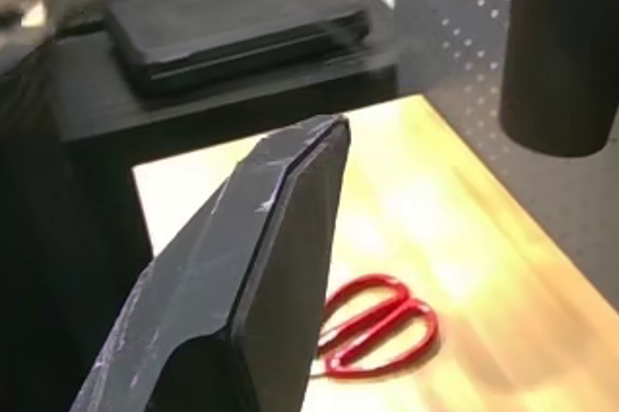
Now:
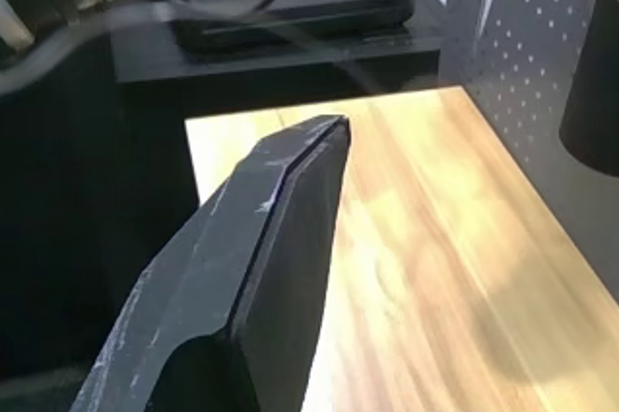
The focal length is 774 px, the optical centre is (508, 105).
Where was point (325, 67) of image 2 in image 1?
[285, 95]
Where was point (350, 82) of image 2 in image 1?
[312, 107]
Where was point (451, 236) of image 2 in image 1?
[420, 248]
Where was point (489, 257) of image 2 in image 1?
[464, 265]
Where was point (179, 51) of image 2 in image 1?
[130, 97]
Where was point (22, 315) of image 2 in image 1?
[5, 395]
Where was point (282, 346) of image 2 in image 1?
on the gripper
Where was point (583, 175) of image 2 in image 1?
[548, 166]
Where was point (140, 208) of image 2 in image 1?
[107, 266]
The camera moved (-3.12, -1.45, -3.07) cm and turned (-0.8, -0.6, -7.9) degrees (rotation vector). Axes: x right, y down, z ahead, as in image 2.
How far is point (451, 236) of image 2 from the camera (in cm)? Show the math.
In image 1: (420, 248)
Lens distortion: small
Corrected for the turn = (420, 248) rotated by (0.8, 0.6, 7.9) degrees = (410, 224)
Shift in x = 410 − 451 = -41 px
Pixels from centre = 410 − 508 = -98 px
Depth = (focal length × move right − pixels from centre × move ahead) ÷ shift = (774 × (-3.12) − (-98) × (-3.07)) ÷ (-41) = (-2414.88 − 300.86) ÷ (-41) = -2715.74 ÷ (-41) = 66.2 cm
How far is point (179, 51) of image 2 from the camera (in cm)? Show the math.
In image 1: (130, 97)
Lens distortion: small
Corrected for the turn = (130, 97) rotated by (0.8, 0.6, 7.9) degrees = (145, 35)
Shift in x = 145 − 179 = -34 px
Pixels from centre = 145 − 508 = -363 px
Depth = (focal length × move right − pixels from centre × move ahead) ÷ shift = (774 × (-3.12) − (-363) × (-3.07)) ÷ (-34) = (-2414.88 − 1114.41) ÷ (-34) = -3529.29 ÷ (-34) = 103.8 cm
